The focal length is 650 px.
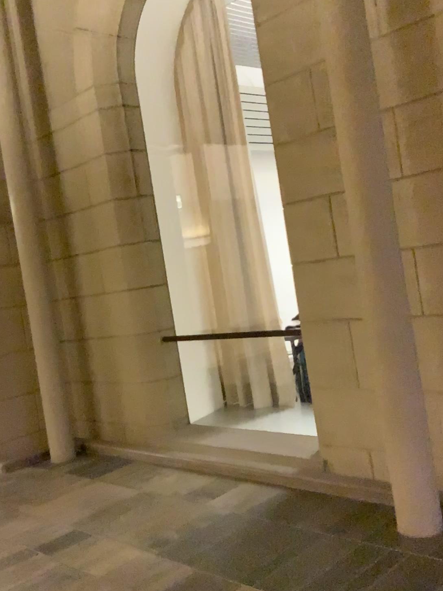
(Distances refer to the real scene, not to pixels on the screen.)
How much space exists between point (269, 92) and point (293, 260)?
3.58 ft

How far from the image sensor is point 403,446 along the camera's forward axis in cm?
314

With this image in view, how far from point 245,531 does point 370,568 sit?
2.62ft

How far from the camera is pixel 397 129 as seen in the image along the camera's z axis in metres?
3.55

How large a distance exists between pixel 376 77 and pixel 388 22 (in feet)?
1.67

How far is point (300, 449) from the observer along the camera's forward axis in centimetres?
454

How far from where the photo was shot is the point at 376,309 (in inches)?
121

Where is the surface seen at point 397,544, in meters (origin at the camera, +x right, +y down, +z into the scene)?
(0.83, 1.17, 3.11)

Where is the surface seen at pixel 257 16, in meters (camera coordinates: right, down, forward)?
(0.23, -1.80, 4.17)

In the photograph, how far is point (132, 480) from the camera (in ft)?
15.3

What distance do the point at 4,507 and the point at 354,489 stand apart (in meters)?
2.35

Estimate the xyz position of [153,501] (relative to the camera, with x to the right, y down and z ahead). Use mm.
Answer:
(-434, 1316, 4175)

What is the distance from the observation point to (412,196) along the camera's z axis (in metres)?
3.59

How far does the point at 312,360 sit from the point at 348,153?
1557 mm

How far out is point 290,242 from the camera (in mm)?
4235

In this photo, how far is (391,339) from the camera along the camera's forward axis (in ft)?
10.2

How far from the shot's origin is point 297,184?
4.12m
